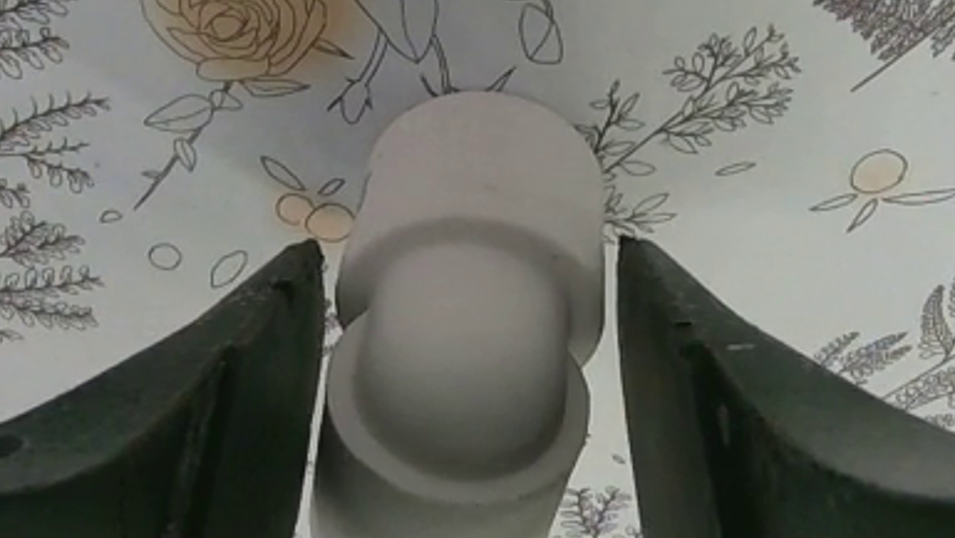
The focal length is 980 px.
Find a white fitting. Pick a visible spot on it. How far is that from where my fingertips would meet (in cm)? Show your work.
Where the fingertips would meet: at (467, 267), depth ≈ 14.9 cm
White fitting: at (470, 298), depth ≈ 11.7 cm
Forward = object depth - fingertip depth = 11.7 - 14.9 = -3.2 cm
Right of the fingertips ≈ 0.1 cm
Down from the fingertips ≈ 0.0 cm
Distance = sqrt(forward^2 + right^2 + down^2) = sqrt((-3.2)^2 + 0.1^2 + 0.0^2) = 3.2 cm
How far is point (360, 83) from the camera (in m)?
0.146
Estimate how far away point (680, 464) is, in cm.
9.8
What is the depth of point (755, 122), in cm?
14.5
